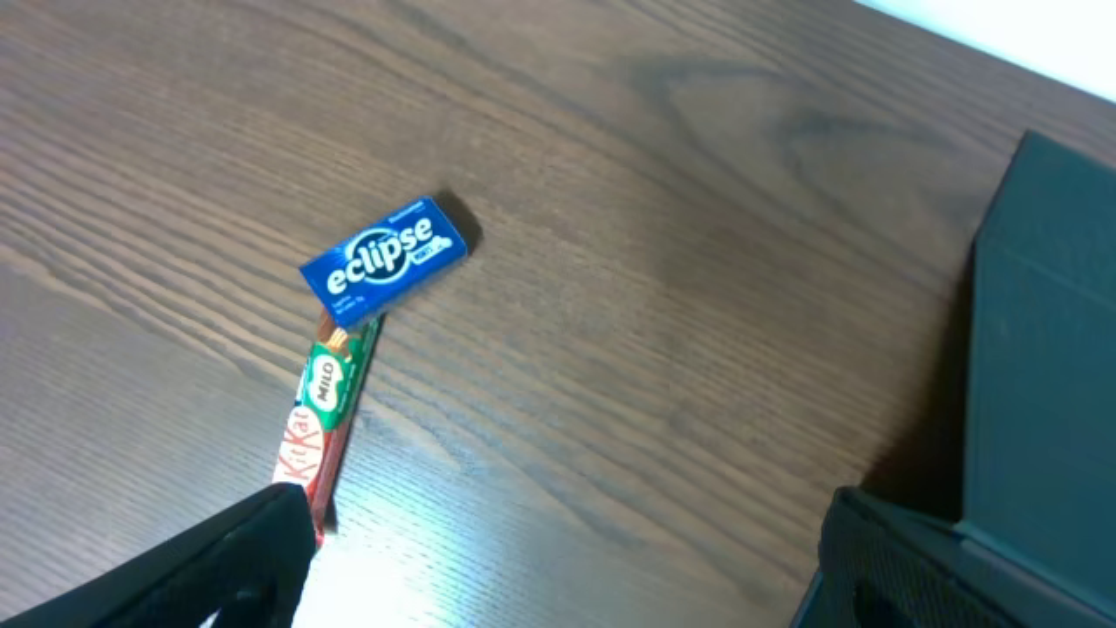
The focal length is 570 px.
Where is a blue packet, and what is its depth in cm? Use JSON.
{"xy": [381, 262], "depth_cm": 28.8}
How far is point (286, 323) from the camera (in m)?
0.318
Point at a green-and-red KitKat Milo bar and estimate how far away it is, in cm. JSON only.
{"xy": [316, 435], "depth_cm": 29.0}
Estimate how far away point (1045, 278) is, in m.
0.318
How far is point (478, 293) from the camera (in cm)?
32.1
